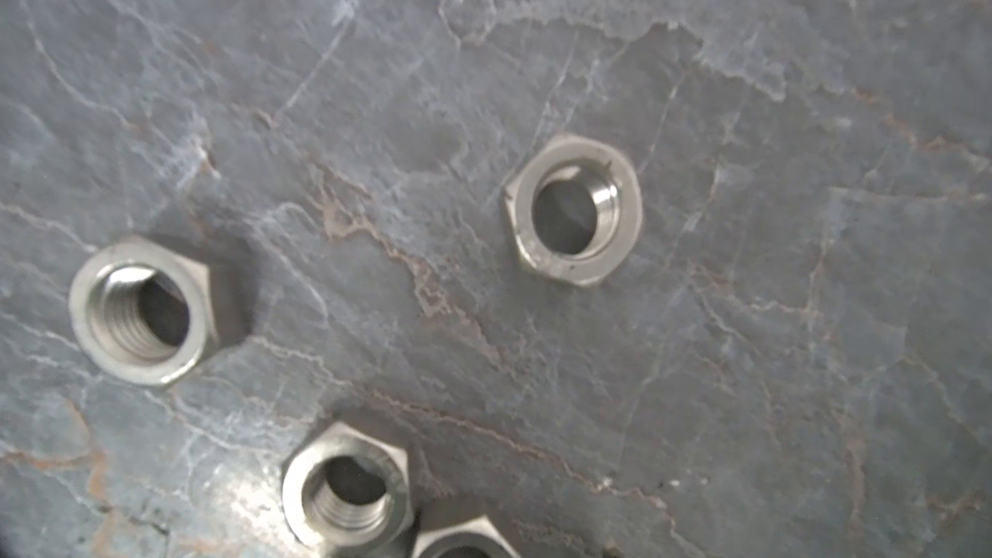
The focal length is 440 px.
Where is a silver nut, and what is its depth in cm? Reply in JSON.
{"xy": [574, 194], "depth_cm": 8.7}
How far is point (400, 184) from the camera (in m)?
0.086
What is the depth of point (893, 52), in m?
0.088
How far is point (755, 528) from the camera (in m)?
0.101
